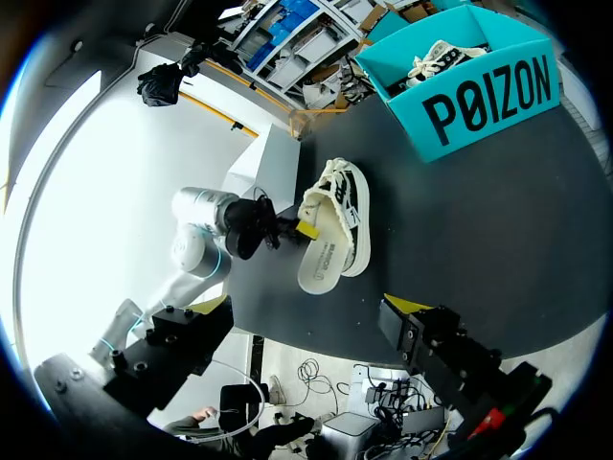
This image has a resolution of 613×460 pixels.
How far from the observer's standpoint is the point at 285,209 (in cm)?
62.7

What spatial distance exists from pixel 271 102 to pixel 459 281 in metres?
2.619

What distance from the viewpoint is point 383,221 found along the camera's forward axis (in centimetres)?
35.3

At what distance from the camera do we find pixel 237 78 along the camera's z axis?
1615 millimetres

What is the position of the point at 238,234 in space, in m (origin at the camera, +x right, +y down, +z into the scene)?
(-0.121, 0.009, 0.333)

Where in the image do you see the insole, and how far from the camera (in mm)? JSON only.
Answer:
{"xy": [322, 264], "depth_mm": 321}

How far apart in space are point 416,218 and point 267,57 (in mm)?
2403

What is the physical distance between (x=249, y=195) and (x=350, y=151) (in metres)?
0.303

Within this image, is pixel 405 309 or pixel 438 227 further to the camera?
pixel 438 227

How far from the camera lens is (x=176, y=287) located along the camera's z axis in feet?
1.251

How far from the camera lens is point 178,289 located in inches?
15.06

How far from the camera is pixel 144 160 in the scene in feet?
4.083

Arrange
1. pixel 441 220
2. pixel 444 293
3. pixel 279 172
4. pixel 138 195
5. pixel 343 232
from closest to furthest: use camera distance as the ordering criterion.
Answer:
pixel 444 293 < pixel 441 220 < pixel 343 232 < pixel 279 172 < pixel 138 195

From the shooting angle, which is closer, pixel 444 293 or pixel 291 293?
pixel 444 293

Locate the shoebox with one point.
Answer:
(484, 95)

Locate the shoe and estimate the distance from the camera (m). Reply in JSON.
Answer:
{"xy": [341, 215], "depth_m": 0.324}

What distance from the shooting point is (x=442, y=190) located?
0.279 metres

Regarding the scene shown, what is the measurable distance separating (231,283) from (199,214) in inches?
17.98

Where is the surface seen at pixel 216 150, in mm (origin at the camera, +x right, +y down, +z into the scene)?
(-926, -788, 1790)

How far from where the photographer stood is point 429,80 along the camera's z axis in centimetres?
17.5
